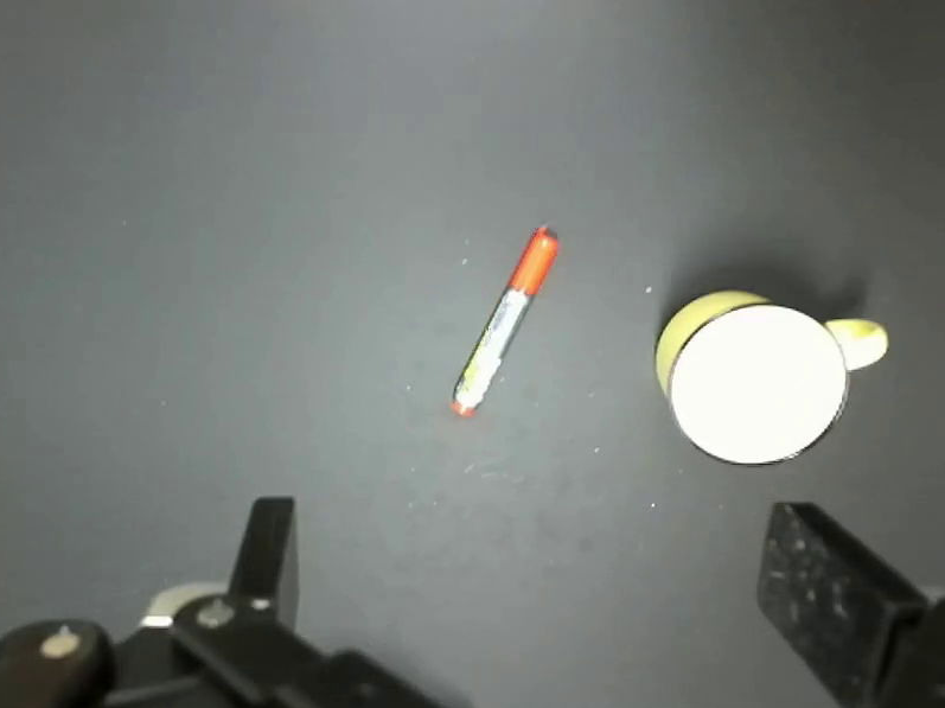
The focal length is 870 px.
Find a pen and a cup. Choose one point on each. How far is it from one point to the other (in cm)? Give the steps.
Pen: pixel (508, 321), depth: about 58.0 cm
Cup: pixel (757, 384), depth: about 48.9 cm
Gap in the image plane: about 13.4 cm
Depth gap = 58.0 - 48.9 = 9.1 cm
Distance = sqrt(gap in the image plane^2 + depth gap^2) = sqrt(13.4^2 + 9.1^2) = 16.2 cm
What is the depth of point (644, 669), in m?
0.653
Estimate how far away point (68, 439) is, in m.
0.666
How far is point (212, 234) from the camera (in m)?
0.604
